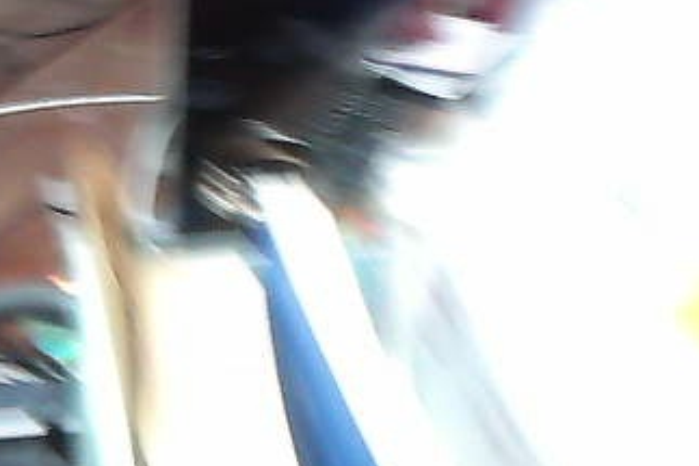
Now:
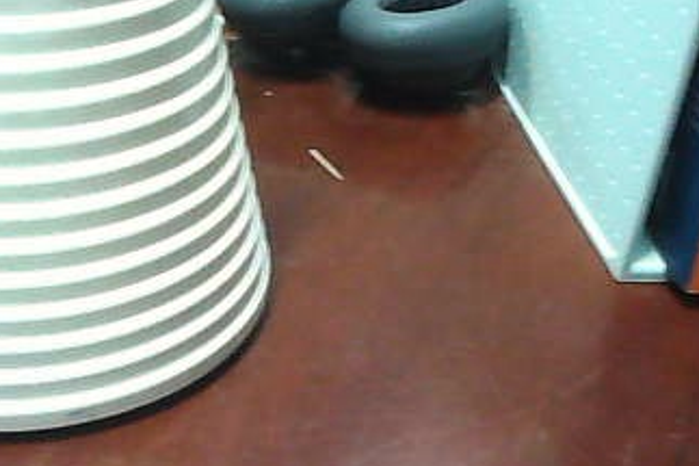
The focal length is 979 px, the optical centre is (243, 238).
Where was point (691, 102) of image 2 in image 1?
out of view
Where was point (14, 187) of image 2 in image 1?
out of view
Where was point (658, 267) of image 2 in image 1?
out of view
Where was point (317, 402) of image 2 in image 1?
out of view
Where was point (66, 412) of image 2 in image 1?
out of view
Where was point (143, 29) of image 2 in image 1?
out of view
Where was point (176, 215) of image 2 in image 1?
out of view
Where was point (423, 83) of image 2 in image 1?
out of view
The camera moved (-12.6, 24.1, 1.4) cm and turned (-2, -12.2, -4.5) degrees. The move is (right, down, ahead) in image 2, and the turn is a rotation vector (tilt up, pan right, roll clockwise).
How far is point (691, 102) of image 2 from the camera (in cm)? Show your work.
Same point in image 1: out of view, so can't triangulate
Depth by eye ≈ 34.4 cm
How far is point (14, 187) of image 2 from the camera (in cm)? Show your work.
Same point in image 1: out of view, so can't triangulate
Depth by eye ≈ 26.8 cm
